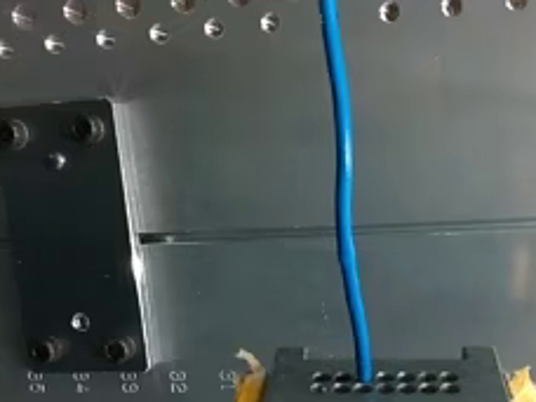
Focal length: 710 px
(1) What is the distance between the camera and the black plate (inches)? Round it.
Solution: 10 inches
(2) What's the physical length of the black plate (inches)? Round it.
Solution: 4 inches
